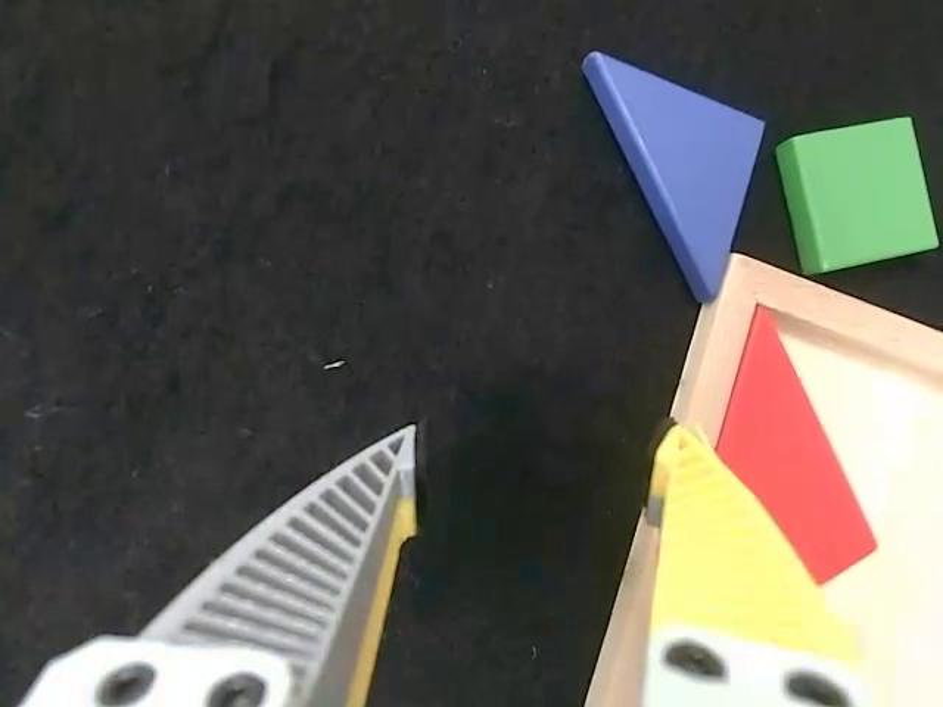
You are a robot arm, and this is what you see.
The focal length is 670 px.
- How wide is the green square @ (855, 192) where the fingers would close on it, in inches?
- Roughly 1.4 in.
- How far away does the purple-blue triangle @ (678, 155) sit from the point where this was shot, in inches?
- Roughly 6.5 in.
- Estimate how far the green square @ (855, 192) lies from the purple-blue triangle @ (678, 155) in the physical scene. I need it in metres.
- Roughly 0.046 m.
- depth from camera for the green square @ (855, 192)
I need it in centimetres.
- Roughly 16.8 cm.
